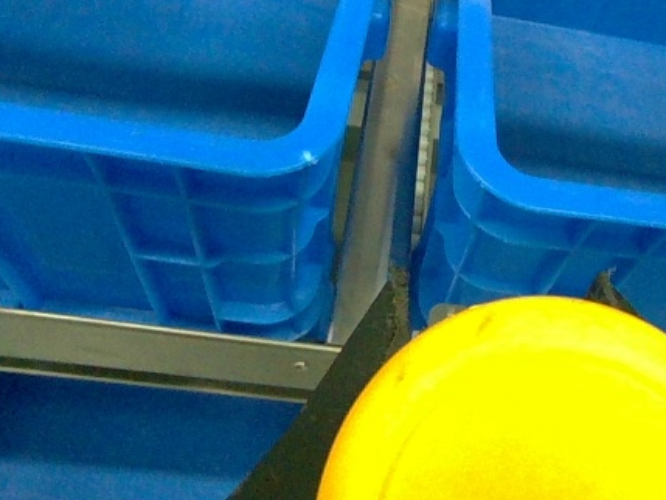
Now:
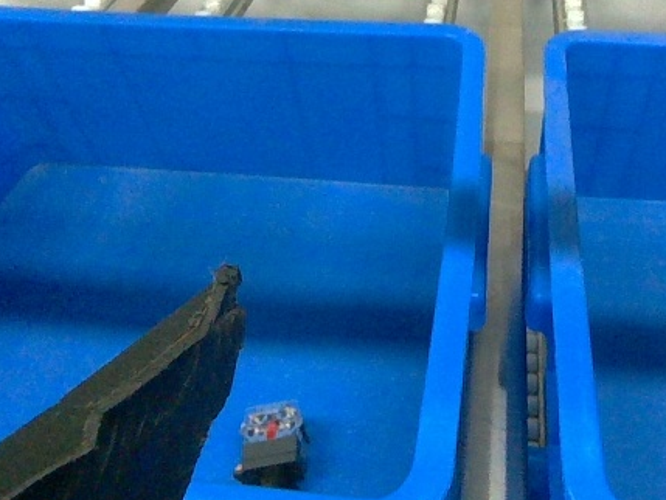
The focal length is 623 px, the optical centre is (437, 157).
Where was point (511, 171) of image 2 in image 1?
out of view
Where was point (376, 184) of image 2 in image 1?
out of view
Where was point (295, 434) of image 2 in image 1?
hidden
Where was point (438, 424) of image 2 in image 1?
[333, 90]
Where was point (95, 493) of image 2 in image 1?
on the gripper
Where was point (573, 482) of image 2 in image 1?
[465, 142]
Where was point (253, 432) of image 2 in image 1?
hidden
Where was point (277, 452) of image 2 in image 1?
hidden
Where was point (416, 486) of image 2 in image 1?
[306, 131]
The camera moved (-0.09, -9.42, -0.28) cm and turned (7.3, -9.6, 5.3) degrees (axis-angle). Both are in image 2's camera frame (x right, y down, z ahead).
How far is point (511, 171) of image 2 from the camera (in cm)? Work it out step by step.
Same point in image 1: out of view, so can't triangulate
Estimated depth ≈ 52.9 cm
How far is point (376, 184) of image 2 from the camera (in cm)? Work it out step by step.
Same point in image 1: out of view, so can't triangulate
Estimated depth ≈ 53.7 cm
